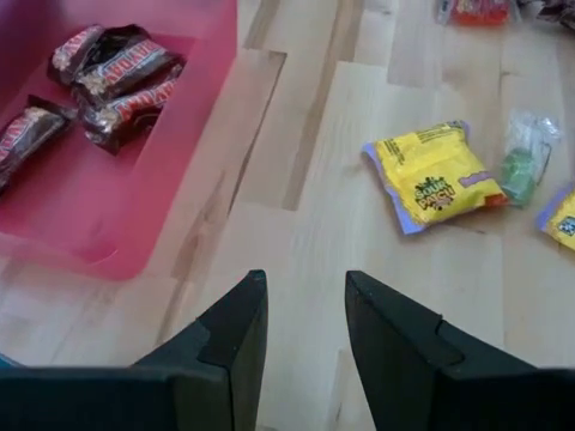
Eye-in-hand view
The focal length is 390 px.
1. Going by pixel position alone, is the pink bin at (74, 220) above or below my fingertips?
above
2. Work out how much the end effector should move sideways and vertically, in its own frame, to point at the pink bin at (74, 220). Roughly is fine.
0.15 m left, then 0.04 m down
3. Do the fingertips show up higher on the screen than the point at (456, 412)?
yes
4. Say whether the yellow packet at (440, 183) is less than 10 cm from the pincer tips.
no
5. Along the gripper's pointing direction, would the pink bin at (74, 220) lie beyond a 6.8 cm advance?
yes
